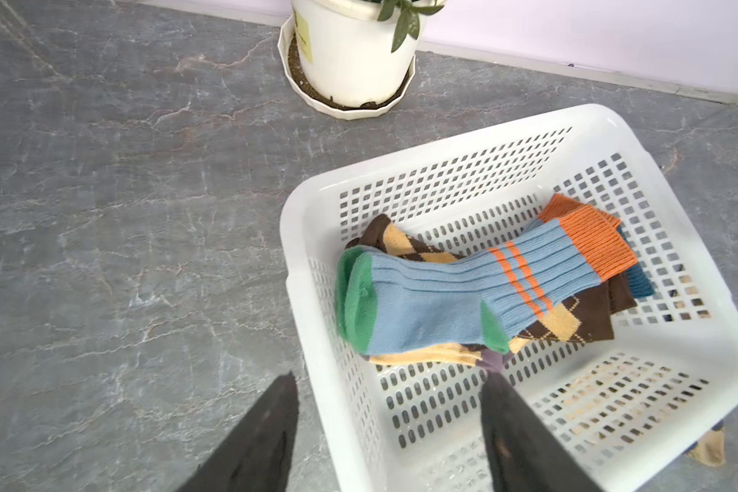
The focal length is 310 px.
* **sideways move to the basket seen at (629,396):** Right: 8.5 inches.
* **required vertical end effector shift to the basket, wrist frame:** Down: 6.5 inches.
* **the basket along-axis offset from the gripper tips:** 4.4 inches.
